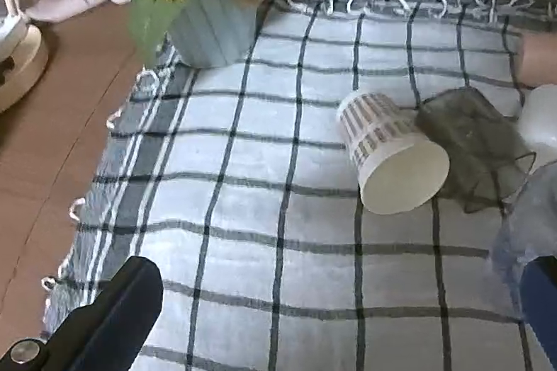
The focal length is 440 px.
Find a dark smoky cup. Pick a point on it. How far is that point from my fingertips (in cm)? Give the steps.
Where the fingertips would meet: at (339, 248), depth: about 13.1 cm
Dark smoky cup: at (470, 144), depth: about 33.8 cm
Ahead = object depth - fingertip depth = 33.8 - 13.1 = 20.7 cm
Right of the fingertips: about 10.4 cm
Down from the fingertips: about -2.8 cm
Total distance = sqrt(ahead^2 + right^2 + down^2) = sqrt(20.7^2 + 10.4^2 + (-2.8)^2) = 23.3 cm
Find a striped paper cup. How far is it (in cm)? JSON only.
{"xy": [391, 151], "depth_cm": 30.4}
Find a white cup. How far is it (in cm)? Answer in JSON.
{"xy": [555, 122], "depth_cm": 33.7}
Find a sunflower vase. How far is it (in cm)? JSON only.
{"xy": [211, 9], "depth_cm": 39.8}
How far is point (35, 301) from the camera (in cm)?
28.0
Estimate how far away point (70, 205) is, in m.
0.346
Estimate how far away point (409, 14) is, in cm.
53.0
